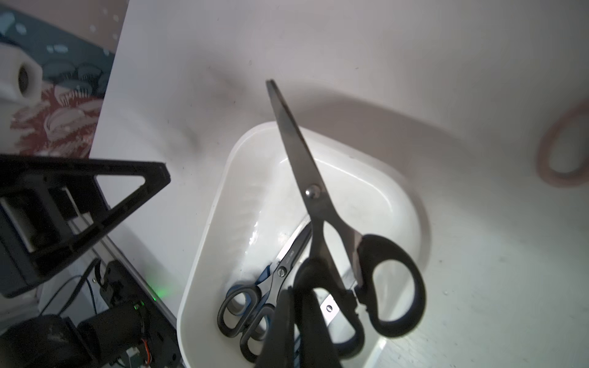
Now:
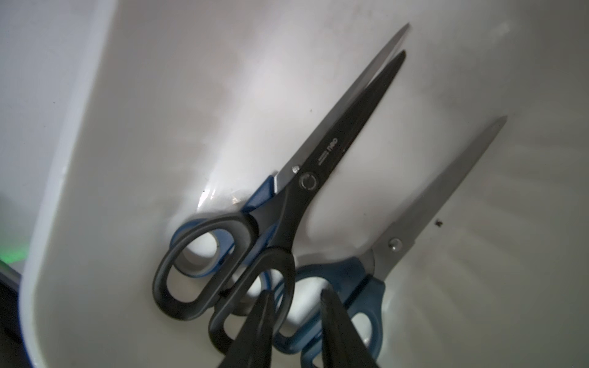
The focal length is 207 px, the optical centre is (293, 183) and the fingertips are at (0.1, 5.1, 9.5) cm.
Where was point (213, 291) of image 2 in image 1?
[242, 323]
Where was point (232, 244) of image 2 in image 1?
[250, 301]
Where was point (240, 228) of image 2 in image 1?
[253, 293]
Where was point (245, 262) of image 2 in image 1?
[254, 309]
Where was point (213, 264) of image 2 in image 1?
[243, 309]
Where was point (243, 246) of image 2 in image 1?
[253, 300]
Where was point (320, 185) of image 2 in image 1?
[288, 272]
